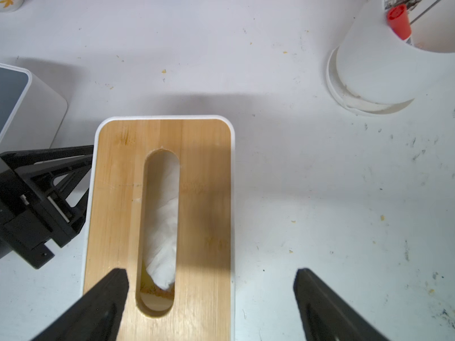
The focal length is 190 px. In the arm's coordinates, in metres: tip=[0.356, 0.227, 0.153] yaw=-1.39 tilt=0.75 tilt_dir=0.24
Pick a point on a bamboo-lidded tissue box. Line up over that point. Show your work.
Bamboo-lidded tissue box: pixel (188, 311)
Going straight down, the gripper lands at: (212, 264)
Offset right in the picture ≈ -0.016 m
Offset up in the picture ≈ -0.029 m
Picture right, in the arm's axes = (cos(yaw), sin(yaw)) = (cos(-1.39), sin(-1.39)) = (0.180, -0.984)
Picture up, in the arm's axes = (-sin(yaw), cos(yaw)) = (0.984, 0.180)
Move = offset right · picture right + offset up · picture up = -0.016 · (0.180, -0.984) + (-0.029) · (0.984, 0.180) = (-0.031, 0.011) m
Goal = tip + move = (0.356, 0.227) + (-0.031, 0.011) = (0.325, 0.238) m
Length of the move = √((-0.031)² + 0.011²) = 0.033 m
Already lined up (within 0.02 m)? 0.033 ≥ 0.02, so no
